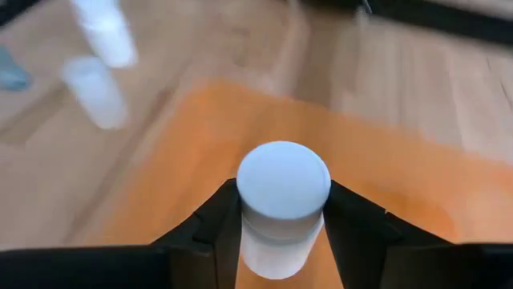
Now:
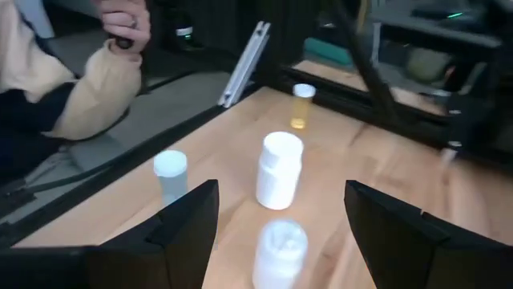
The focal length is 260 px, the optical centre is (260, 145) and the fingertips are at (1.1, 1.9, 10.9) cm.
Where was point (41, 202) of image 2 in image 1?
out of view
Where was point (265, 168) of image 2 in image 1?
[89, 26]
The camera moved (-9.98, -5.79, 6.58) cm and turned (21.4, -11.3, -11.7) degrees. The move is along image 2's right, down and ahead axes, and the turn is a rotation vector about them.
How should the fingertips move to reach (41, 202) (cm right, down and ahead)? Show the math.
In image 1: out of view, so can't triangulate
Depth ≈ 22.9 cm
Right of the camera ≈ -19.6 cm
Down from the camera ≈ 5.1 cm
Offset = (right, down, depth) - fingertips = (-19.6, 5.1, 22.9) - (1.1, 1.9, 10.9) = (-20.7, 3.2, 12.0) cm
Is that point where the fingertips would close? no
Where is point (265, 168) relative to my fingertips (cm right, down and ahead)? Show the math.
In image 1: (89, 26)
Lens distortion: small
Corrected for the turn = (89, 26) rotated by (-21.4, 11.3, 11.7) degrees = (180, 114)
Shift in x = 180 - 265 = -85 px
Pixels from centre = 180 - 260 = -80 px
Depth = (focal length * move right - pixels from centre * move ahead) / shift = (260 * (-9.98) - (-80) * 6.58) / (-85) = (-2594.8 - (-526.4)) / (-85) = -2068.4 / (-85) = 24.3 cm
Right of the camera = (x - centre x) * depth / focal length = (265 - 260) * 24.3 / 260 = 0.5 cm
Down from the camera = (y - centre y) * depth / focal length = (168 - 145) * 24.3 / 260 = 2.1 cm
Offset = (right, down, depth) - fingertips = (0.5, 2.1, 24.3) - (1.1, 1.9, 10.9) = (-0.6, 0.2, 13.4) cm
Is that point where the fingertips would close? no
